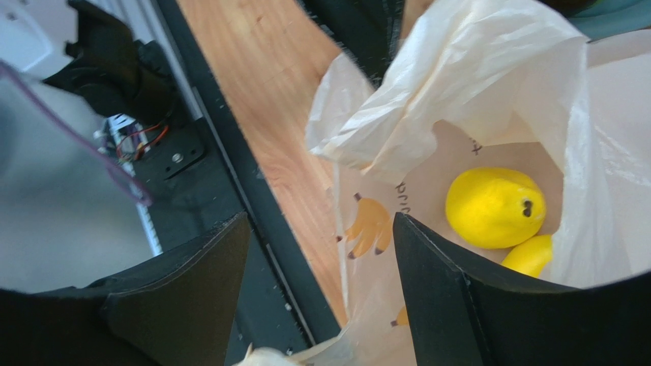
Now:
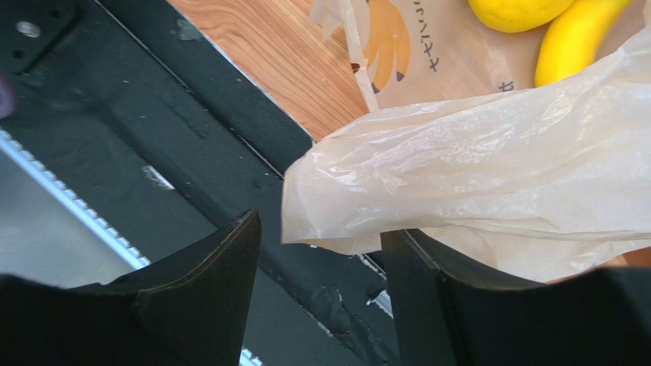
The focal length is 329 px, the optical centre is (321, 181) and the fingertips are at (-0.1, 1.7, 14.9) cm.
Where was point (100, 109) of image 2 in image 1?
[195, 210]
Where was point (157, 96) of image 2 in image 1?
[228, 211]
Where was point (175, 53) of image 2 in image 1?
[250, 186]
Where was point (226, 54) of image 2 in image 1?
[277, 197]
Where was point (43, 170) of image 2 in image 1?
[155, 236]
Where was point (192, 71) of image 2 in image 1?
[256, 200]
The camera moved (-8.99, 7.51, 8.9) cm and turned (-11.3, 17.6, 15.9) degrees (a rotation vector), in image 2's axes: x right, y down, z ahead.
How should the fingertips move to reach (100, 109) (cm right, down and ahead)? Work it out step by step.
Match in image 1: (195, 210)
Lens distortion: small
Without the rotation = (195, 210) rotated by (11.3, -17.6, -15.9) degrees = (69, 200)
Parallax in y = 200 - 109 = 91 px
Pixels from centre = 200 - 181 = 19 px
Depth = (focal length × move down - pixels from centre × move ahead) / parallax = (329 × 7.51 - 19 × 8.9) / 91 = (2470.79 - 169.1) / 91 = 2301.69 / 91 = 25.3 cm
Right of the camera ≈ -17.2 cm
Down from the camera ≈ -5.6 cm
From the fingertips = (right, down, depth) - fingertips = (-17.2, -5.6, 25.3) - (-0.1, 1.7, 14.9) = (-17.1, -7.3, 10.4) cm
Between the fingers? no
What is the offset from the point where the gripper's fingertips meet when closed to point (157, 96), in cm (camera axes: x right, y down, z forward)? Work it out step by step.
Match in image 1: (228, 211)
Lens distortion: small
Without the rotation = (228, 211) rotated by (11.3, -17.6, -15.9) degrees = (111, 189)
Parallax in y = 189 - 96 = 93 px
Pixels from centre = 189 - 181 = 8 px
Depth = (focal length × move down - pixels from centre × move ahead) / parallax = (329 × 7.51 - 8 × 8.9) / 93 = (2470.79 - 71.2) / 93 = 2399.59 / 93 = 25.8 cm
Right of the camera ≈ -13.0 cm
Down from the camera ≈ -6.8 cm
From the fingertips = (right, down, depth) - fingertips = (-13.0, -6.8, 25.8) - (-0.1, 1.7, 14.9) = (-12.9, -8.5, 10.9) cm
Between the fingers? no
